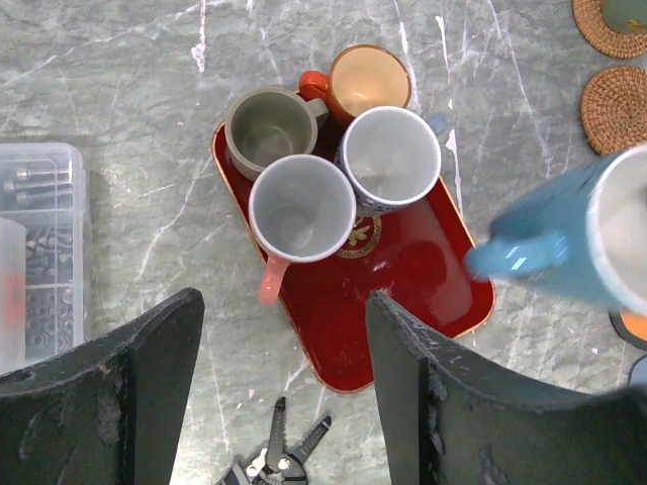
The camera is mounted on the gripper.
### Say which is more distant from the camera: the spot at (x=564, y=203) or the spot at (x=557, y=158).
The spot at (x=557, y=158).

### What is the range offset of the spot at (x=228, y=208) behind the spot at (x=414, y=451)?
27.0 cm.

### From where this photo was taken, how far away is the spot at (x=264, y=221)?
30.6 cm.

### From where this photo was taken, how far away is the spot at (x=178, y=144)?
35.7 cm.

### Where along the depth axis is the spot at (x=16, y=282), counting from the camera?
26.7 cm.

### What is the true 3D distance from the spot at (x=178, y=144) to the spot at (x=228, y=208)?
6.8 cm.

### Find the real distance, not the image one, between the spot at (x=414, y=451) and the spot at (x=264, y=221).
23.4 cm.

